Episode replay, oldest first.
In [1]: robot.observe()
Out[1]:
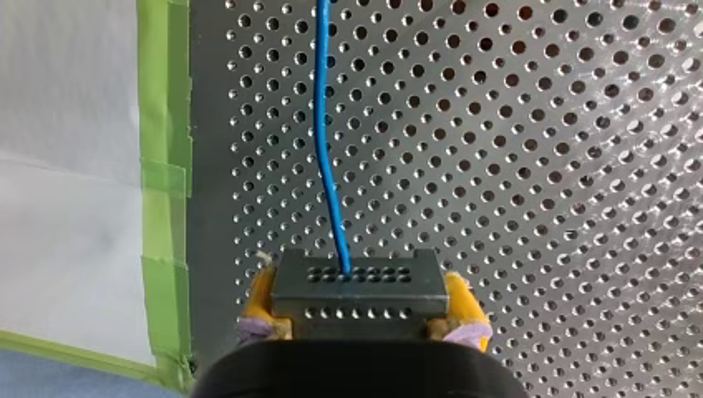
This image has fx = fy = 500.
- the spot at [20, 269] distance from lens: 48.4 cm
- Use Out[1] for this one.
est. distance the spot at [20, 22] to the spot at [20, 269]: 23.4 cm
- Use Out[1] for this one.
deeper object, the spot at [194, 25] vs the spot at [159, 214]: The spot at [159, 214]
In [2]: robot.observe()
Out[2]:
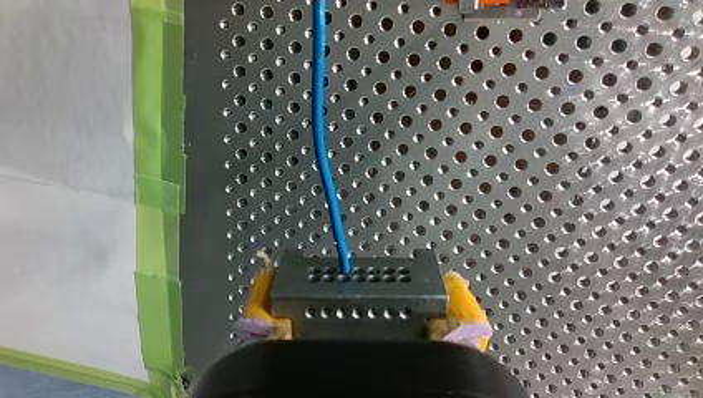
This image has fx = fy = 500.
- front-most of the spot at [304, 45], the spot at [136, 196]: The spot at [304, 45]
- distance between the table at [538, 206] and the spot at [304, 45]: 19.2 cm
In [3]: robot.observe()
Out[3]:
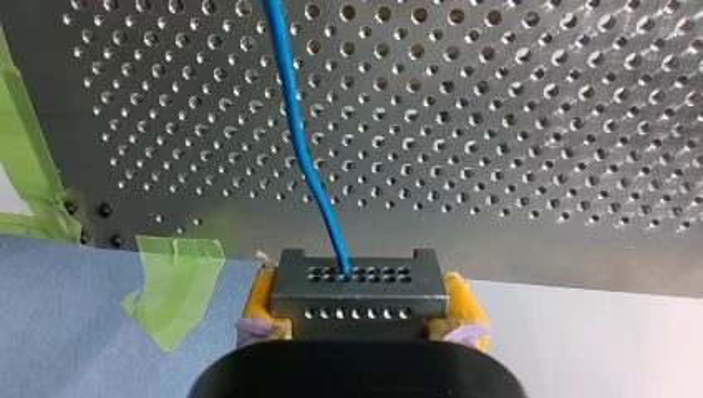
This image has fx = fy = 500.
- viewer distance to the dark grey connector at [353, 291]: 12.1 cm
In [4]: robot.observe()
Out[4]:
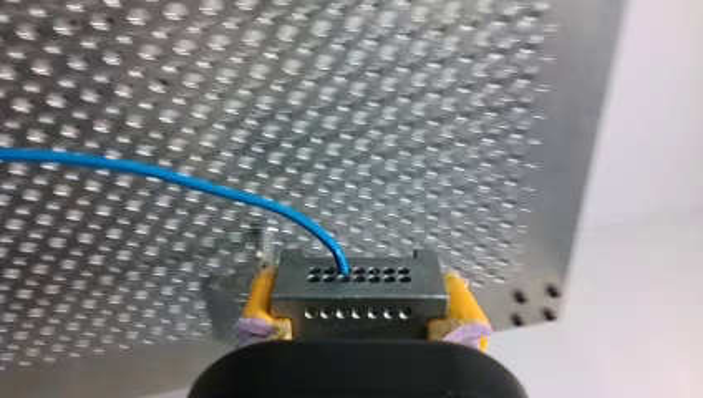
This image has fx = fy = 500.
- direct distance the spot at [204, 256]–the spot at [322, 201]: 9.8 cm
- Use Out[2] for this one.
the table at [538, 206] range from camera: 34.2 cm
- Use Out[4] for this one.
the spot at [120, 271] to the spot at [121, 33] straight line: 17.2 cm
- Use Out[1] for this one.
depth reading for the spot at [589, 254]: 35.1 cm
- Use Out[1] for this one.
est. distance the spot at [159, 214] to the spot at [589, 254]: 33.4 cm
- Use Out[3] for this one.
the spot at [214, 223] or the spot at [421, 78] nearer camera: The spot at [421, 78]
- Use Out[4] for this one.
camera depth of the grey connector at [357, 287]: 11.4 cm
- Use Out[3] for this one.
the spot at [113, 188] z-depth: 37.4 cm
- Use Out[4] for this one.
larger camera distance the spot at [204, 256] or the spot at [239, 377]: The spot at [204, 256]
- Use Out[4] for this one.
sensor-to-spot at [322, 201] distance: 35.5 cm
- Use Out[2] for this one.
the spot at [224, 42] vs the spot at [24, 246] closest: The spot at [224, 42]
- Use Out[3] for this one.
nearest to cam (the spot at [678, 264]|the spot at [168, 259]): The spot at [678, 264]
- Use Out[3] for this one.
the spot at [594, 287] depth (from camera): 37.5 cm
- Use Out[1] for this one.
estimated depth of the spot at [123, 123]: 39.2 cm
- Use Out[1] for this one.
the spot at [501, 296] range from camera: 37.9 cm
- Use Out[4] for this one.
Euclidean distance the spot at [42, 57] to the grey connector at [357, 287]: 26.3 cm
